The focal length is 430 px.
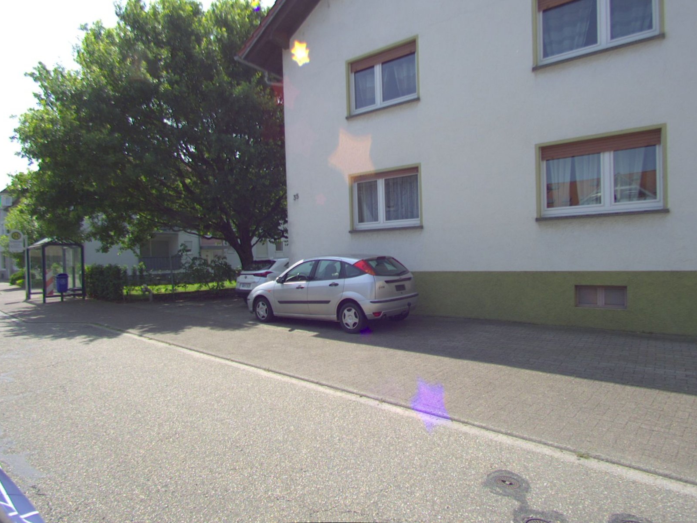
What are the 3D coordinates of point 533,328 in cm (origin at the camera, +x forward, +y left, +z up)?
(807, -339, -120)

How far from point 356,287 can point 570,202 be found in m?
4.32

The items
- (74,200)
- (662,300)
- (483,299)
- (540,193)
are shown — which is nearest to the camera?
(662,300)

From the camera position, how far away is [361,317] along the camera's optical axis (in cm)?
798

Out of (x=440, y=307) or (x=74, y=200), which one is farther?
(x=74, y=200)

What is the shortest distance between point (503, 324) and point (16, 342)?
964cm

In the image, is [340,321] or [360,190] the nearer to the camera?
[340,321]

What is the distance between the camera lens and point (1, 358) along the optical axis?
23.2 feet

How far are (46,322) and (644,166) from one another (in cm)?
1413

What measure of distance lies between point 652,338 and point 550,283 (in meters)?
1.76

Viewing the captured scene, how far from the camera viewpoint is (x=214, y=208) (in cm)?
1882

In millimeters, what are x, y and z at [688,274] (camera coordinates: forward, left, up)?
(6967, -5356, -199)

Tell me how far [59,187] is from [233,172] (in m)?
6.00

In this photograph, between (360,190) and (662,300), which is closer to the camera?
(662,300)

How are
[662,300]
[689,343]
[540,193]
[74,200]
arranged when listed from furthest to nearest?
1. [74,200]
2. [540,193]
3. [662,300]
4. [689,343]

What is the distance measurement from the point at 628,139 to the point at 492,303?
3.63m

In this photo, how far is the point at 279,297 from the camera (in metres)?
9.31

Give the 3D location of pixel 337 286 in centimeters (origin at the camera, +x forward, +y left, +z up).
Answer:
(831, 21, -46)

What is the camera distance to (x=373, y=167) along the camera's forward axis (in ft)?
34.0

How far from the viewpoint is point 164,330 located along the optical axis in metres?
9.66

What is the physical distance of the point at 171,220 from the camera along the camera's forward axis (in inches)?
733

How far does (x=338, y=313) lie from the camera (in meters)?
8.35

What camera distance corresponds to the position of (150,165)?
13.7 meters
